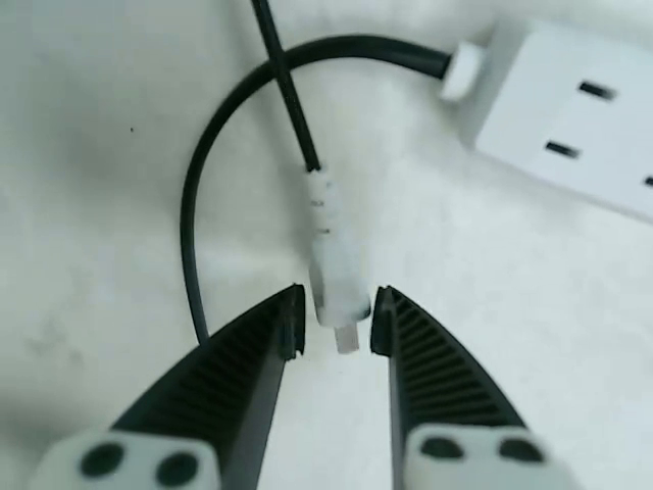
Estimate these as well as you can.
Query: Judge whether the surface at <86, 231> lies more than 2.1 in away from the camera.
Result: yes
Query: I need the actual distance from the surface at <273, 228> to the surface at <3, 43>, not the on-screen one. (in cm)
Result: My estimate is 7.8 cm.
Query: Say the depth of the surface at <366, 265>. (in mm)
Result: Depth: 133 mm.
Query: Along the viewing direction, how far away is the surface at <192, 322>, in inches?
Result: Approximately 5.8 in.
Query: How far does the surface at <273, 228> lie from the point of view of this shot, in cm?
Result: I'd estimate 12.9 cm.
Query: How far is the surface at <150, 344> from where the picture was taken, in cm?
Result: 15.5 cm.
